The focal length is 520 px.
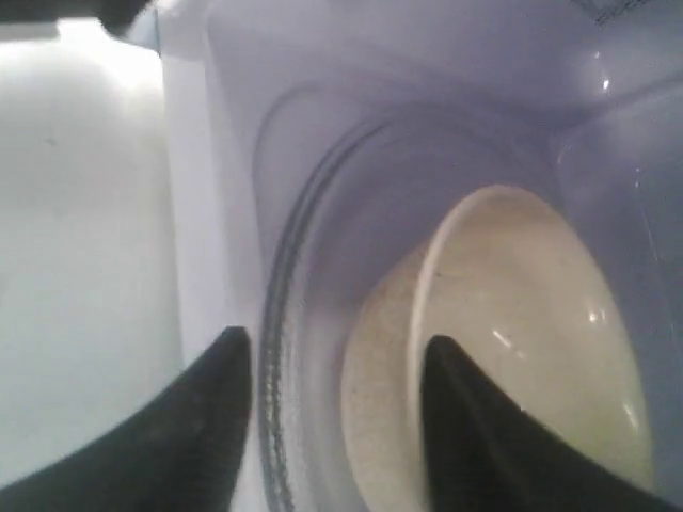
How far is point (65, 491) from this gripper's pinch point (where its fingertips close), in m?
0.069

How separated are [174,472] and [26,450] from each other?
0.119 meters

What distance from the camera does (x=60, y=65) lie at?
0.634 feet

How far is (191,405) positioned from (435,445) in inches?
1.60

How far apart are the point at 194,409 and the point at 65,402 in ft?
0.353

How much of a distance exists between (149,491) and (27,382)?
4.85 inches

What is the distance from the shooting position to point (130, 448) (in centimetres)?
6.9

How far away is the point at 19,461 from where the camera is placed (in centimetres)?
15.4

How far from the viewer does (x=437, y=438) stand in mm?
88

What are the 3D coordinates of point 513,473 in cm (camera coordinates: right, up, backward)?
(2.2, -3.1, -6.8)

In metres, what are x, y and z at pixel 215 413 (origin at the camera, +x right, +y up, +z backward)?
(-0.020, -0.028, -0.083)

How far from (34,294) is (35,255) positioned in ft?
0.042

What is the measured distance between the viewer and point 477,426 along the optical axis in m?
0.079

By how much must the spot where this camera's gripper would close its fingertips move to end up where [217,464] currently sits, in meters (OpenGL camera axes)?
(-0.015, 0.002, 0.052)

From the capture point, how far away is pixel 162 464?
0.067m

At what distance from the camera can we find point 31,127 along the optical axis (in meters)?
0.180

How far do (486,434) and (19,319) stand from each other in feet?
0.479

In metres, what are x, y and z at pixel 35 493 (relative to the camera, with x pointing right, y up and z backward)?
(-0.034, -0.029, -0.059)

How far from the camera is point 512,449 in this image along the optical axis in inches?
2.89

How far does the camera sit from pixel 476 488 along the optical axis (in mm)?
71
